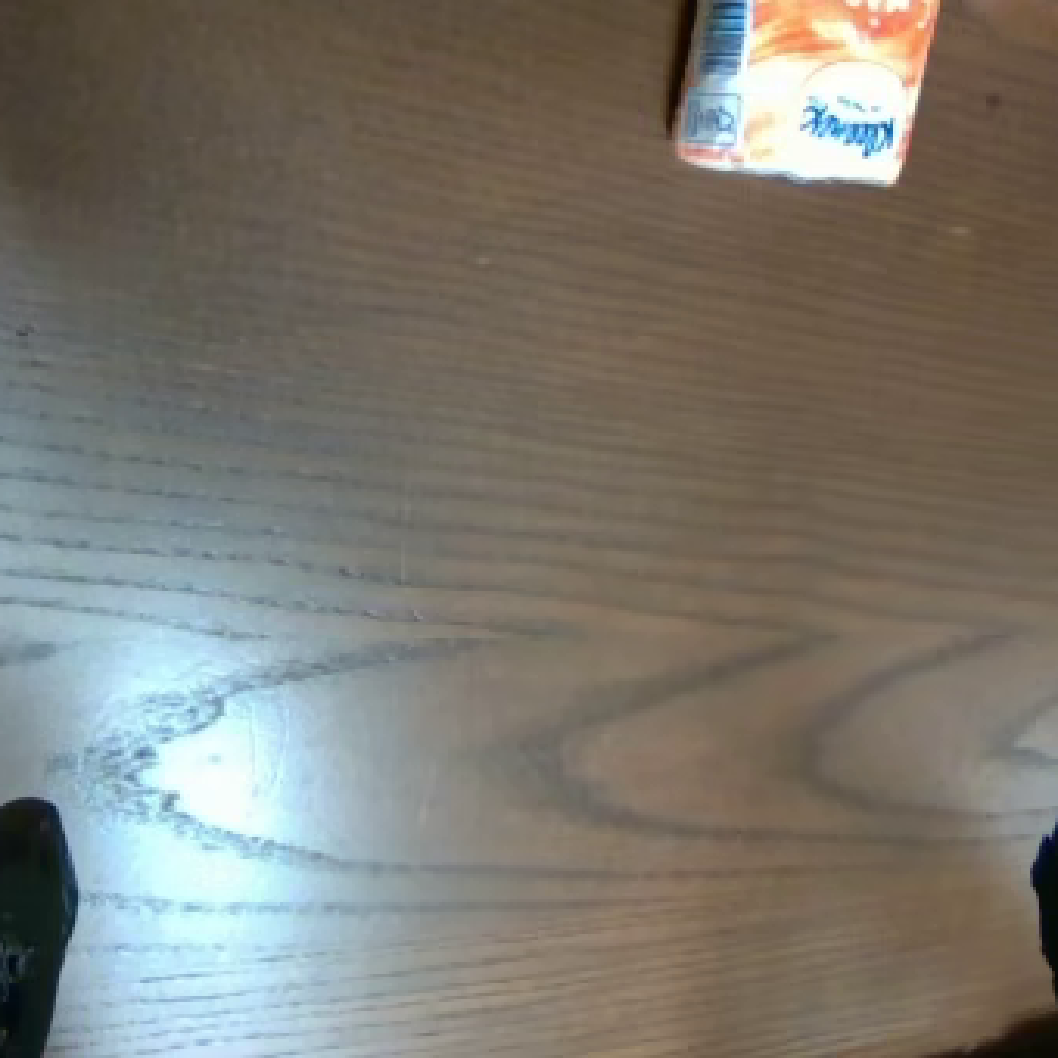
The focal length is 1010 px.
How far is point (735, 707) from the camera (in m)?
0.324
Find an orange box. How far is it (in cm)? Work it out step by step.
Position in the image: (819, 4)
Endpoints: (693, 28), (923, 70)
Span in pixels = √((923 − 693)² + (70 − 28)²) = 234 px
Actual span ≈ 5.3 cm
Depth = focal length × actual span ÷ span in pixels = 1010 × 5.3 ÷ 234 = 22.9 cm
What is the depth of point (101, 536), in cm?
22.7
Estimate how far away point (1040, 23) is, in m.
0.287
